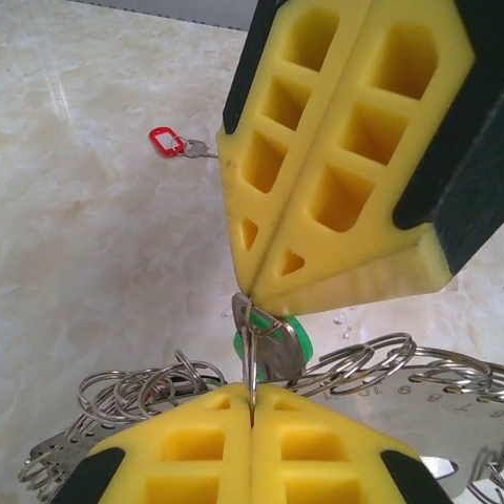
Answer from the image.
If you cropped inward from the right edge of this photo, which would be cut off first, the green key near (x=291, y=334) or the red key near (x=168, y=139)?
Answer:
The green key.
In the camera's view, which way would the green key near (x=291, y=334) need to slide to line up with the red key near (x=168, y=139): right or left?
Answer:
Left.
